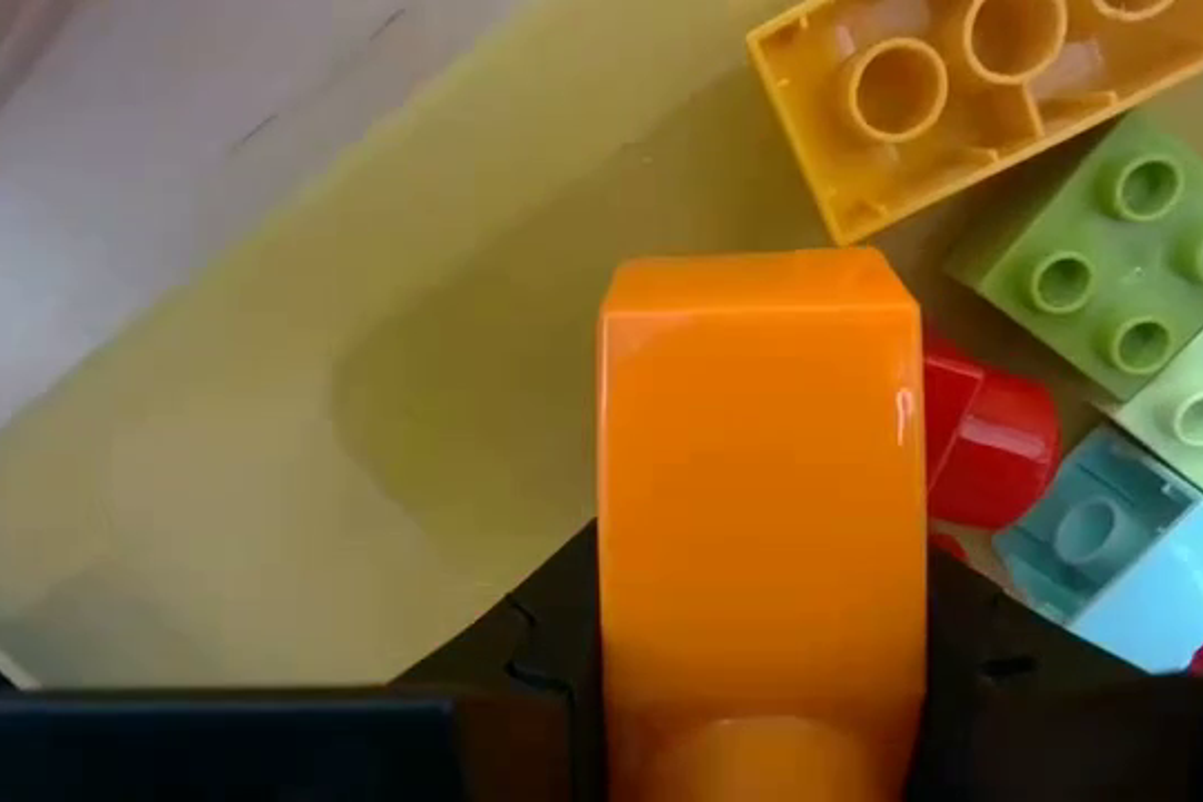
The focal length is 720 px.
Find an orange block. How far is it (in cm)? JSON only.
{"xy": [758, 346], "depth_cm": 6.8}
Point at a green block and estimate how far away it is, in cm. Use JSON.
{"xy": [1126, 248], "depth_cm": 10.9}
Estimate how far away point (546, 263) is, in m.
0.130
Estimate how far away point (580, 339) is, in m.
0.134
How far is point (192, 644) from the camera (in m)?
0.169
